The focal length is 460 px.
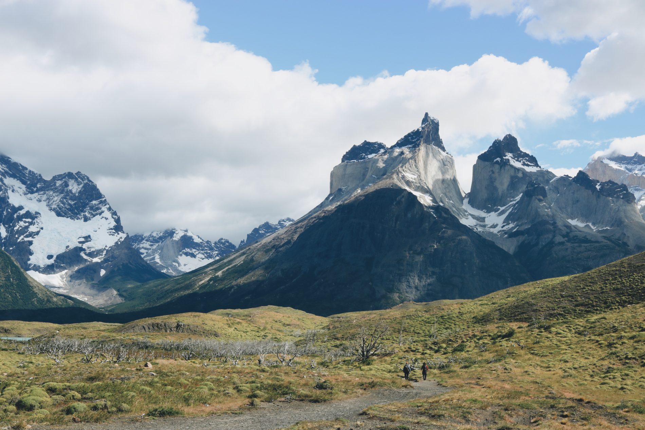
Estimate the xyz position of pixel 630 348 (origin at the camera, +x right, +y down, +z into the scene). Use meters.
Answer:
(39.62, 17.18, 58.88)

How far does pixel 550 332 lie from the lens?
77750mm

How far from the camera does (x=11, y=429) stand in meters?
27.3

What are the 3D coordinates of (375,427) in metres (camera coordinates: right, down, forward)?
(3.54, 14.06, 30.25)

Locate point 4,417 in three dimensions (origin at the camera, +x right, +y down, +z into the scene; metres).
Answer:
(-20.57, 13.07, 29.55)

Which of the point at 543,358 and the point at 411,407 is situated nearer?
the point at 411,407

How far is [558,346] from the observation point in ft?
224

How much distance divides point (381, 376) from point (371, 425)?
26.6 metres

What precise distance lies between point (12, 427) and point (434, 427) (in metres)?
26.5

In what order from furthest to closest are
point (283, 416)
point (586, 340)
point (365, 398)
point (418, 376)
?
point (586, 340) → point (418, 376) → point (365, 398) → point (283, 416)

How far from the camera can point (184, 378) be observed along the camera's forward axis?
147ft

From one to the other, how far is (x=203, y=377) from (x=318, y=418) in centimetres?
1658

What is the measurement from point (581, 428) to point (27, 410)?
125 feet

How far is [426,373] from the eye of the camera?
181ft

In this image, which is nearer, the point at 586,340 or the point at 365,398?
the point at 365,398

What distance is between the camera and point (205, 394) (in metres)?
39.1

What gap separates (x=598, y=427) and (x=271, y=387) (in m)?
27.2

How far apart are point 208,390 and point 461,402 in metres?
21.8

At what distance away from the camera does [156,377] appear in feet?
144

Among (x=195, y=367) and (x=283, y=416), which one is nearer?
(x=283, y=416)

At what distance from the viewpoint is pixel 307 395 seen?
136 ft

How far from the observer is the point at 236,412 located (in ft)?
116

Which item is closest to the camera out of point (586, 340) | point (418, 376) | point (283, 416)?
point (283, 416)
